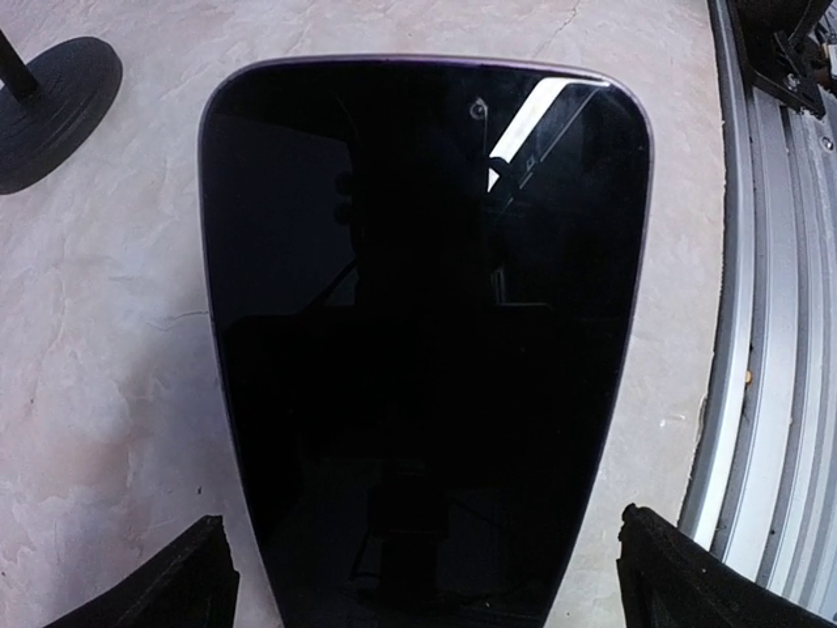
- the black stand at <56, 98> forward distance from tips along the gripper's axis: 148 mm
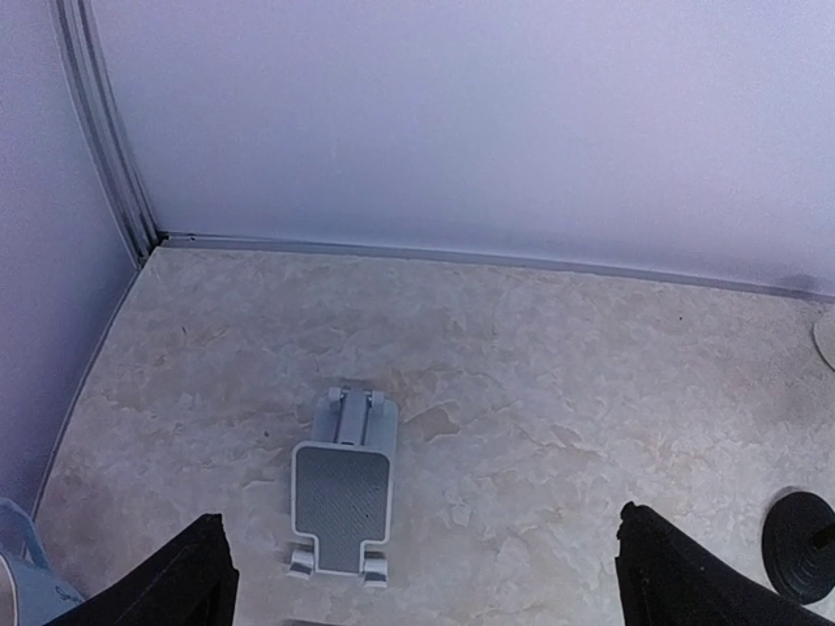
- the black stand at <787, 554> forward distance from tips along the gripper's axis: 86 mm
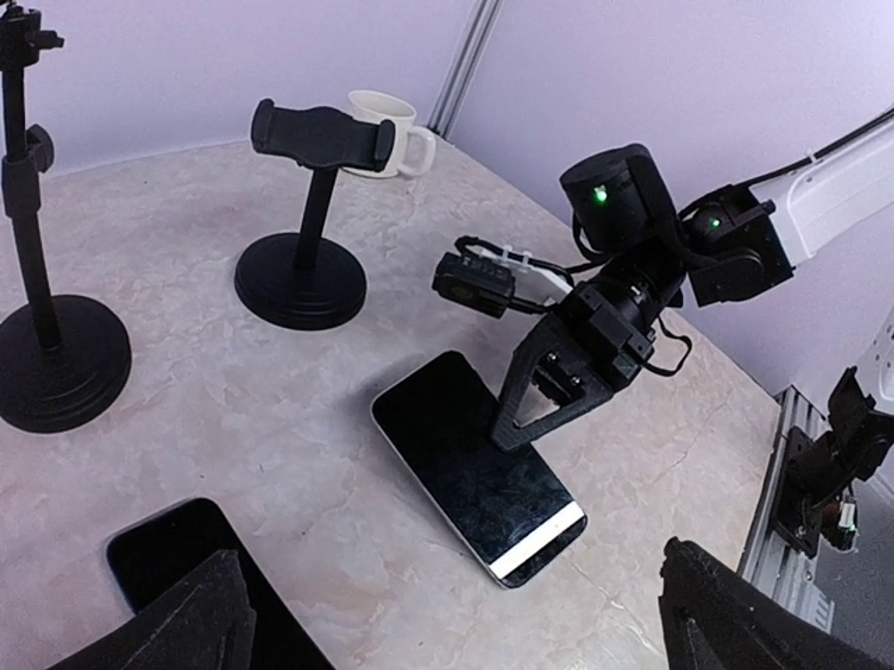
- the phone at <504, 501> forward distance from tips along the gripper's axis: 155 mm
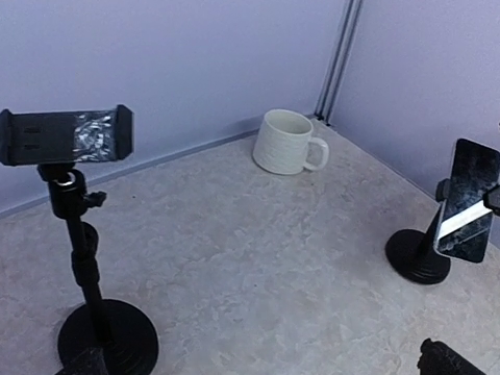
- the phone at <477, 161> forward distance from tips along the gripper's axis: 313 mm
